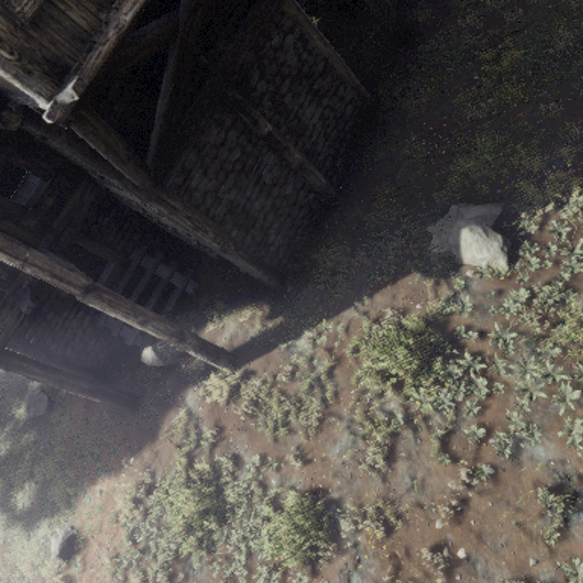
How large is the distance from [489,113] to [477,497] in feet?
24.4

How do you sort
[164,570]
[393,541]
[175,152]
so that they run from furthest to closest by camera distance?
[164,570] > [175,152] > [393,541]

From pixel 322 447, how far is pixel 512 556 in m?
3.53

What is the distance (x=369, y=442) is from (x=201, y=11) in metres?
7.92

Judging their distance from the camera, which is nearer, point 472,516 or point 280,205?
point 472,516

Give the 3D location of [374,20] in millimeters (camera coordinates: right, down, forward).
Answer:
(2482, -8240, 14068)

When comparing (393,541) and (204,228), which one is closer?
(393,541)

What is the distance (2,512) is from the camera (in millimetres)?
15359

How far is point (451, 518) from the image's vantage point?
7908mm

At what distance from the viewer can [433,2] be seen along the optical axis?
12.9 metres

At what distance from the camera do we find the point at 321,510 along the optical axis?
9.24 meters

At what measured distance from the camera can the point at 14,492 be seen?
15.3 metres

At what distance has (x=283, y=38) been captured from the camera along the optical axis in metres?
9.85

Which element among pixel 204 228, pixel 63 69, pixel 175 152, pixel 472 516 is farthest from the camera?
pixel 204 228

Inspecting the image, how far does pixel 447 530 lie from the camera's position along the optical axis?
789 cm

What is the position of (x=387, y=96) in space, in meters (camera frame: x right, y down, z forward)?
(2.48, -5.12, 12.33)

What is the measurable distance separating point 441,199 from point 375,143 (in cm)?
274

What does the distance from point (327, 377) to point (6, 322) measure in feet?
23.4

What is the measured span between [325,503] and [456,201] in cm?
626

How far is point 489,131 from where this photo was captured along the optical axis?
10093 millimetres

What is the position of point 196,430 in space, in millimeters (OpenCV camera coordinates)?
(-2308, 3240, 11901)

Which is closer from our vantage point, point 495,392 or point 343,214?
point 495,392

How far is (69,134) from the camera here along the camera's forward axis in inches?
302
